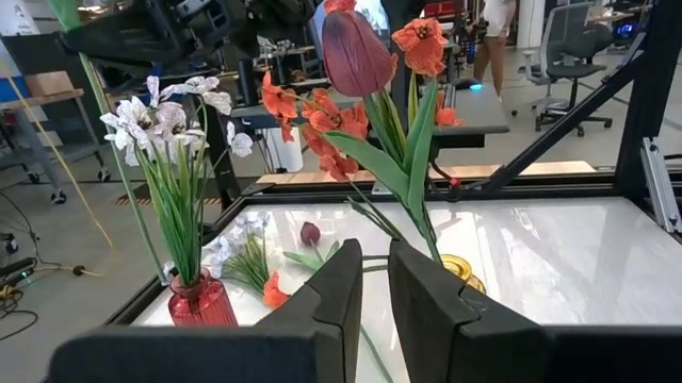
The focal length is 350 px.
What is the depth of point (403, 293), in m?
0.086
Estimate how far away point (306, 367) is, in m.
0.036
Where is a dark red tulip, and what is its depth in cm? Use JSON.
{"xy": [357, 48], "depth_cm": 17.2}
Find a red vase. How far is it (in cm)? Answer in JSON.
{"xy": [203, 303], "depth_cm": 30.2}
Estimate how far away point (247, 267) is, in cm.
50.9
